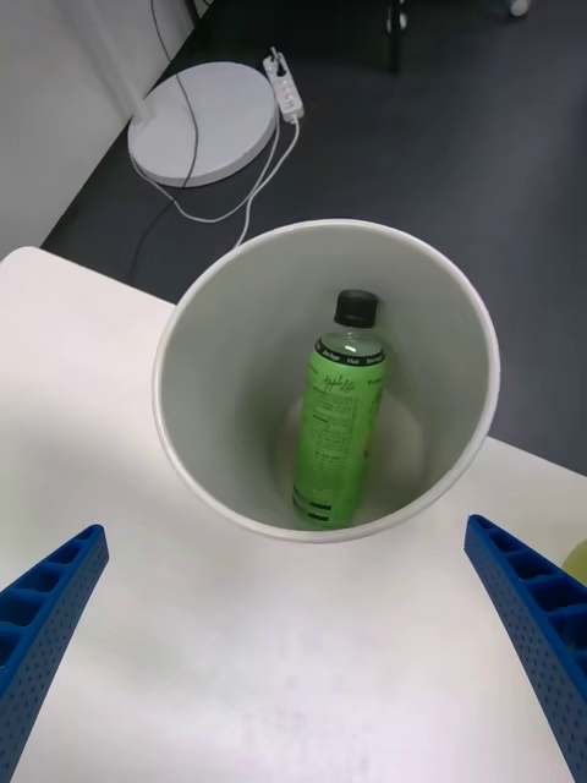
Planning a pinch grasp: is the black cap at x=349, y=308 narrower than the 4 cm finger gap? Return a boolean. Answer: True
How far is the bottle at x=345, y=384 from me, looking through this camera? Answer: About 36.1 cm from the camera.
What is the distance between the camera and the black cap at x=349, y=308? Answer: Its depth is about 35.3 cm.
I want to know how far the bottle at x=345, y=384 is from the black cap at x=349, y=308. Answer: Roughly 5.6 cm in a straight line.
